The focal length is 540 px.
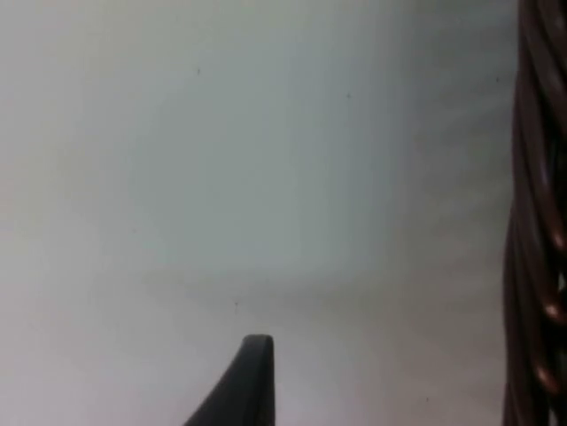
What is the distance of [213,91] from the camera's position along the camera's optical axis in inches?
7.20

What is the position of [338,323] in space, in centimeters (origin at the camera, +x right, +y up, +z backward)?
(1.6, -3.2, -17.3)

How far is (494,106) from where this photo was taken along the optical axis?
0.515 feet

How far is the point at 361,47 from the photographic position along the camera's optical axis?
0.169m

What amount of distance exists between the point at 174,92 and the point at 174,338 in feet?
0.278

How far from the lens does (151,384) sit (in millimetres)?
192

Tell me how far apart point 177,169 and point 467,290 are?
0.102 meters

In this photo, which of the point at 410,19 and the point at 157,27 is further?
the point at 157,27

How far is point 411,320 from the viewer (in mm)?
166

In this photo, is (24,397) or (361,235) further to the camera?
(24,397)

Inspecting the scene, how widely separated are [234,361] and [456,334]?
70 mm

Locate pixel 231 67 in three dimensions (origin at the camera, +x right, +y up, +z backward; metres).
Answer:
(-0.018, 0.052, -0.181)

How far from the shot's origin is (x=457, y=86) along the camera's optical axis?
0.526ft

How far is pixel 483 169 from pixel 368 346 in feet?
0.208

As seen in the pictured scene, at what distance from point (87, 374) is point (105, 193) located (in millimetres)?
67

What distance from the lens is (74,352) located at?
201 millimetres

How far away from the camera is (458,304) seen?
162mm

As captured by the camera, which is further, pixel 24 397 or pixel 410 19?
pixel 24 397

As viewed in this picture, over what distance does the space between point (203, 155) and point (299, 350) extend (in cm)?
7.2

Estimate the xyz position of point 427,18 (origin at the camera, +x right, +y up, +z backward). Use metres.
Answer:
(0.042, 0.061, -0.162)

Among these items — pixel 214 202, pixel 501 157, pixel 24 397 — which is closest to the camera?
pixel 501 157

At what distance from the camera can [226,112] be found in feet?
0.596

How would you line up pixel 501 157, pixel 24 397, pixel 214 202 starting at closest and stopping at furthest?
pixel 501 157, pixel 214 202, pixel 24 397
